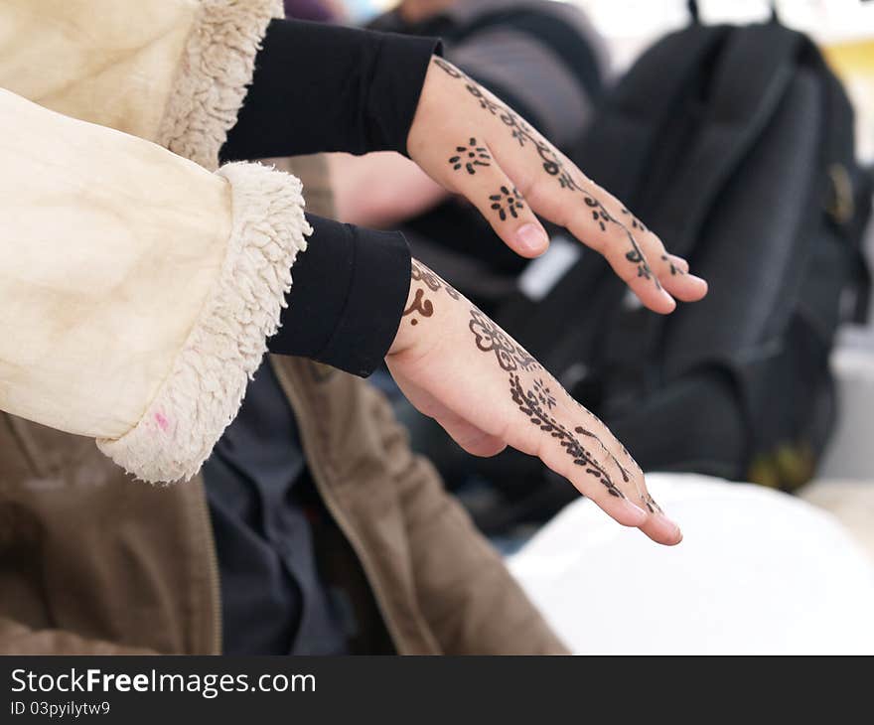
<question>Looking at this photo, what's the depth of the black sleeve cuff near (329, 91)?</question>
<answer>Approximately 843 millimetres</answer>
<question>How far off is the jacket cuff near (222, 331) from whoever took this picture?</question>
<answer>Approximately 722 millimetres</answer>
<question>Please report the distance between the lens and the spot at (109, 241).</question>
<answer>Approximately 698 millimetres</answer>
<question>Can you tell how far the spot at (173, 591) is from the camera?</question>
<answer>Approximately 1014 millimetres</answer>
<question>How far are the spot at (109, 241) and the jacket cuff near (222, 331) from each other?</question>
<answer>Approximately 69 millimetres</answer>
